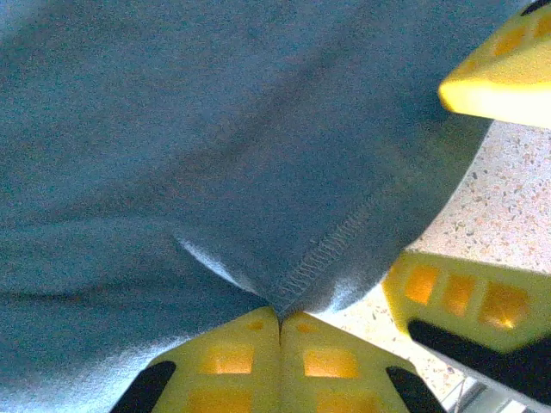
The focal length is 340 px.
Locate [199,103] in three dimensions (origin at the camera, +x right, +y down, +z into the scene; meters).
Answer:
(-0.034, -0.046, 0.149)

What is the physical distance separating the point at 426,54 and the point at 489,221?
0.094m

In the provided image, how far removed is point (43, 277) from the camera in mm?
124

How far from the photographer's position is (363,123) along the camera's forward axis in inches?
6.23

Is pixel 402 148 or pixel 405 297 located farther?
pixel 402 148

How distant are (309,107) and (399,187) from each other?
0.182ft

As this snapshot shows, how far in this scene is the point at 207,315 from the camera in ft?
0.424

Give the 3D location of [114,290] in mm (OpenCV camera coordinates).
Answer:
(-62, 33, 129)

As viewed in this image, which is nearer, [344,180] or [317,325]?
[317,325]

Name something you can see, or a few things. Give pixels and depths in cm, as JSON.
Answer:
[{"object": "stitched hem", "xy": [331, 245], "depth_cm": 13.5}, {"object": "inside-out t-shirt", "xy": [216, 129], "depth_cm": 14.5}]

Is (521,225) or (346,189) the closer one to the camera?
(346,189)

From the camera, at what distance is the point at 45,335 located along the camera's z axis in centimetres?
11.9

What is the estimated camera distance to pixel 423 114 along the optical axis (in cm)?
16.1

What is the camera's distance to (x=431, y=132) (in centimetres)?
15.9

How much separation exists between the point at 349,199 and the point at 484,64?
0.072 meters

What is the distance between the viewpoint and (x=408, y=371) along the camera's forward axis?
62 millimetres

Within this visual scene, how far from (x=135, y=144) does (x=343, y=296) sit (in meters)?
0.107

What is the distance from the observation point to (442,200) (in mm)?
160
